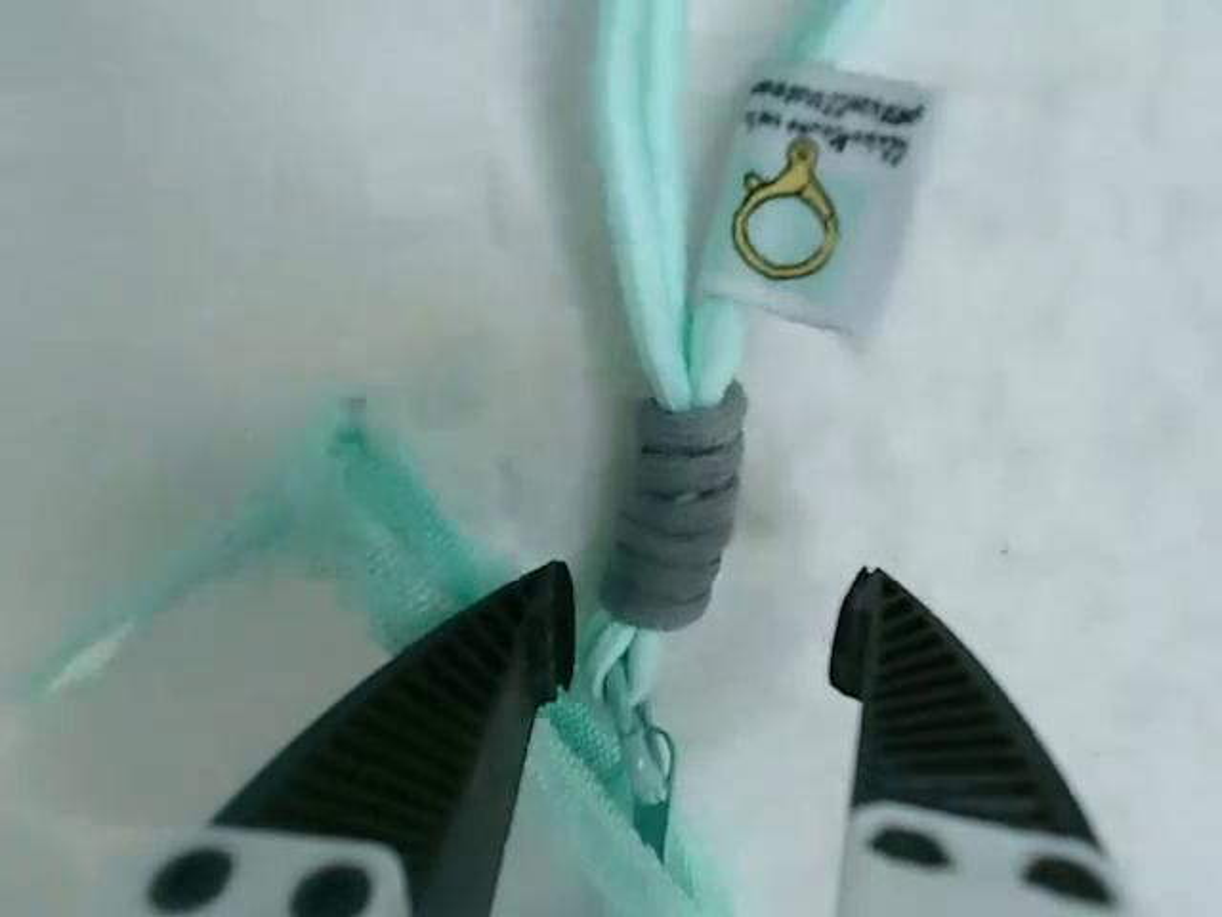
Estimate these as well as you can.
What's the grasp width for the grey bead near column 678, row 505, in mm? 18
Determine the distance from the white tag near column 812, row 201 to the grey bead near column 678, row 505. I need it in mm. 52
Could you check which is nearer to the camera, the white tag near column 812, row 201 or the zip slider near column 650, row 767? white tag
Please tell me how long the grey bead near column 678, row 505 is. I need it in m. 0.039
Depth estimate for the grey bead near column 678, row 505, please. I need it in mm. 142
